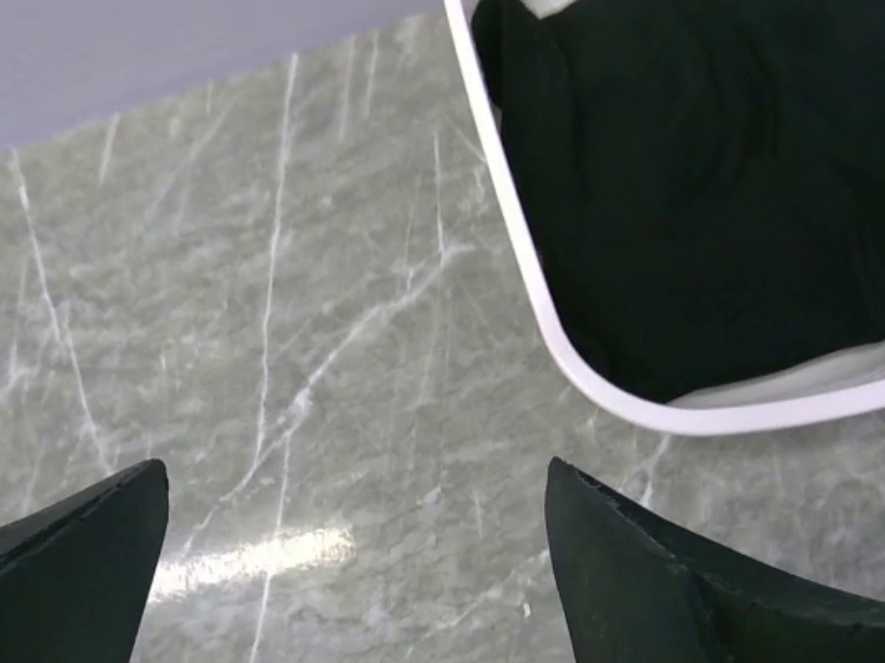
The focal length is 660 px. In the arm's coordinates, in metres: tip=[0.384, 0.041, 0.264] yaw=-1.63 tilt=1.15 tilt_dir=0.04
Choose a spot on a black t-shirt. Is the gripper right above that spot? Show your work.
Black t-shirt: pixel (697, 184)
Where the gripper would land: (461, 540)
Offset right in the image ~ 0.146 m
Offset up in the image ~ 0.199 m
Image right, in the arm's axes = (cos(yaw), sin(yaw)) = (cos(-1.63), sin(-1.63)) = (-0.059, -0.998)
Image up, in the arm's axes = (-sin(yaw), cos(yaw)) = (0.998, -0.059)
Move = offset right * image right + offset up * image up = 0.146 * (-0.059, -0.998) + 0.199 * (0.998, -0.059) = (0.190, -0.157) m
Goal = tip + move = (0.384, 0.041) + (0.190, -0.157) = (0.574, -0.116) m
Length of the move = sqrt(0.190**2 + (-0.157)**2) = 0.246 m
Lined up (within 0.02 m)? 0.246 >= 0.02, so no
